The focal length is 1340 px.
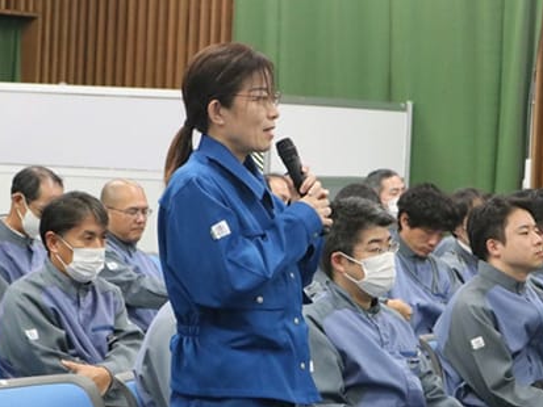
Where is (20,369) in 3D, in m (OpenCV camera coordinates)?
(-0.84, 0.56, 4.53)

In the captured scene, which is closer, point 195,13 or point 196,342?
point 196,342

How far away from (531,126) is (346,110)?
4.37 feet

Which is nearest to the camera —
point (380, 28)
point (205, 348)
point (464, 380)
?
point (205, 348)

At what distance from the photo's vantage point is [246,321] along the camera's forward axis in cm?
262

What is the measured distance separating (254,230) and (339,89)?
745 centimetres

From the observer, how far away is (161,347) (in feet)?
12.7

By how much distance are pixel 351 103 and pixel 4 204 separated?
2.33 meters

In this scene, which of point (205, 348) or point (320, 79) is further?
point (320, 79)

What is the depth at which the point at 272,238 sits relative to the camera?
2.62 meters

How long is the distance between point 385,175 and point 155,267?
2.06 metres

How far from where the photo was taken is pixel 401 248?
6.15 m

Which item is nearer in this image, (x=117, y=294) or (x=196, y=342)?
(x=196, y=342)

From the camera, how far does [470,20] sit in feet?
30.7

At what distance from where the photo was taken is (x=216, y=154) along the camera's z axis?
2.69 metres

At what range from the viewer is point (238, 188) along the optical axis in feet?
8.82

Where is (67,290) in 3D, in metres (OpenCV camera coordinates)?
(-0.72, 0.31, 4.77)

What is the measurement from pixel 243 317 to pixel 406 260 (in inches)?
142

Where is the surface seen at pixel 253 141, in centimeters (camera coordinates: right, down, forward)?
(-4, -13, 269)

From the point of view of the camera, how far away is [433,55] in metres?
9.55

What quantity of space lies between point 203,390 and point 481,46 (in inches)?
275

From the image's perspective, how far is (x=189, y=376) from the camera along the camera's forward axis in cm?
266

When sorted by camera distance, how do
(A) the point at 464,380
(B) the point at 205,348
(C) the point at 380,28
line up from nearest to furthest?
(B) the point at 205,348
(A) the point at 464,380
(C) the point at 380,28
